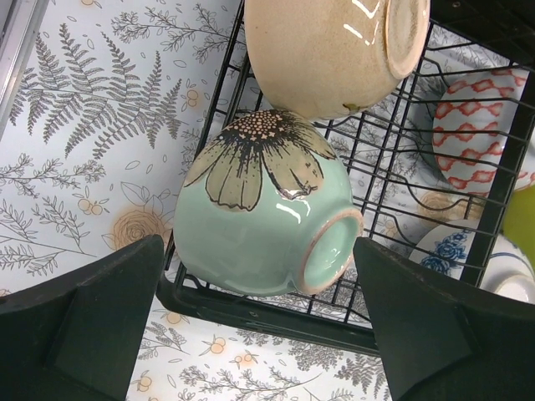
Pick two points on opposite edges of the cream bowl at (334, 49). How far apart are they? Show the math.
Actual size ≈ 9.6 cm
Edge pixels: (250, 60), (418, 60)
Size in pixels = 418 − 250 = 168 px
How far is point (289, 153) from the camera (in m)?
0.162
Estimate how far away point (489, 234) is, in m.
0.231
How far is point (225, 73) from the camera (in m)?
0.239
